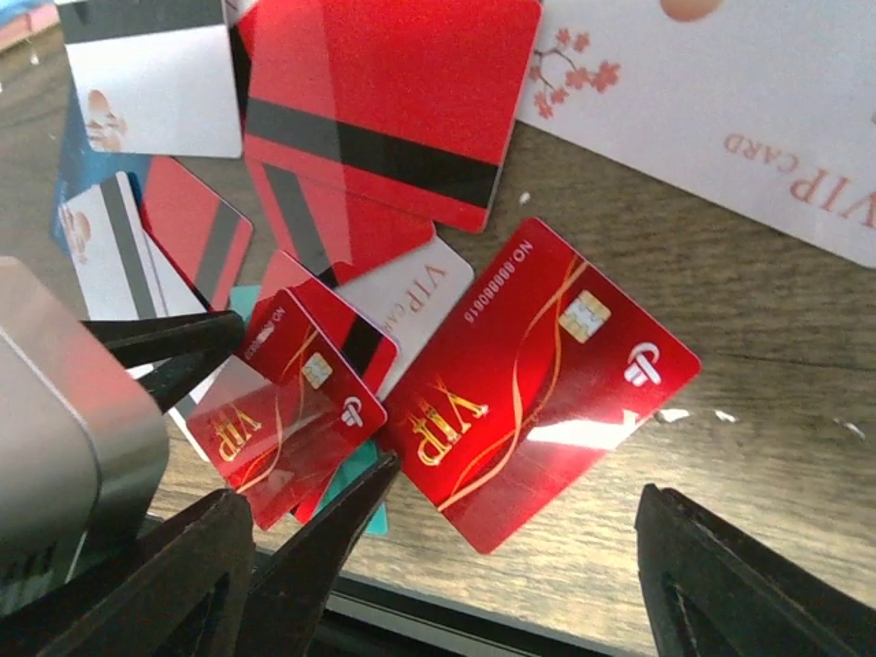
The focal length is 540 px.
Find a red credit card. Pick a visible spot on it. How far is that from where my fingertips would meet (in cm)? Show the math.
Where the fingertips would meet: pixel (444, 521), depth ≈ 9.5 cm
Red credit card: pixel (545, 366), depth ≈ 13.6 cm
Forward = object depth − fingertip depth = 13.6 − 9.5 = 4.1 cm
Right of the fingertips ≈ 2.6 cm
Down from the fingertips ≈ -2.5 cm
Straight-line distance = √(forward² + right² + down²) = √(4.1² + 2.6² + (-2.5)²) = 5.5 cm
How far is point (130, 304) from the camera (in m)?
0.216
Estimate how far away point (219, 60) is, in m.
0.166
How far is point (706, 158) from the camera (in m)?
0.110
